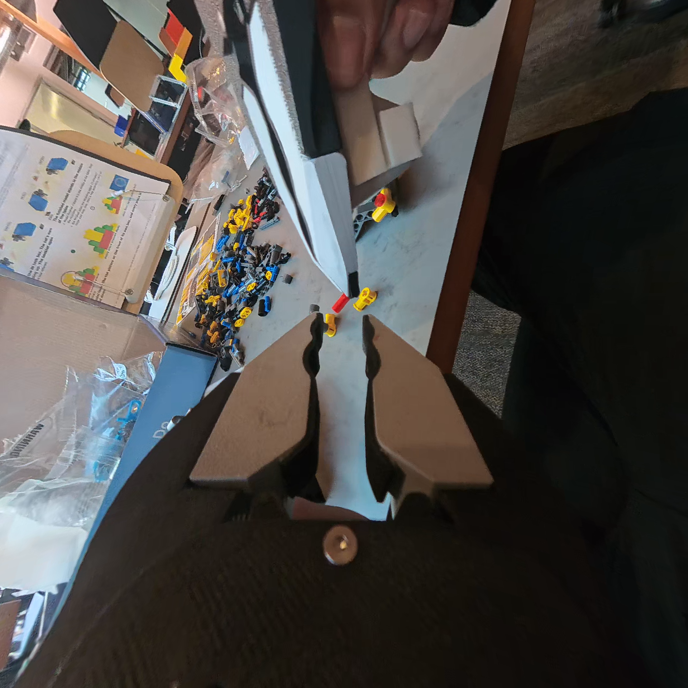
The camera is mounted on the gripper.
1. What distance separates the spot at pixel 395,29 from the camera? Reply in plain English.
The depth of the spot at pixel 395,29 is 11.4 centimetres.
2. Camera distance of the spot at pixel 348,326? Reply in plain English.
The depth of the spot at pixel 348,326 is 20.2 centimetres.
3. Measure the spot at pixel 348,326 to the spot at pixel 416,464, straight line. Reply in plain English.
Taking depth into account, the spot at pixel 348,326 and the spot at pixel 416,464 are 14.2 centimetres apart.
4. Compared with the spot at pixel 464,31, is the spot at pixel 308,43 farther from the camera? Reply YES or NO.
NO
5. Is the spot at pixel 162,334 at a shallower depth than the spot at pixel 189,47? Reply YES or NO.
YES
6. Measure the spot at pixel 395,29 to the spot at pixel 464,31, straight line. Reply in plain English.
The spot at pixel 395,29 and the spot at pixel 464,31 are 14.6 centimetres apart.
7. What distance is the spot at pixel 416,464 from the camera at? Reply in plain English.
The spot at pixel 416,464 lies at roughly 6.7 centimetres from the camera.
8. What's the length of the vector from the spot at pixel 308,43 to the spot at pixel 189,47? Reply in plain English.
A straight line from the spot at pixel 308,43 to the spot at pixel 189,47 would be 248.9 centimetres long.
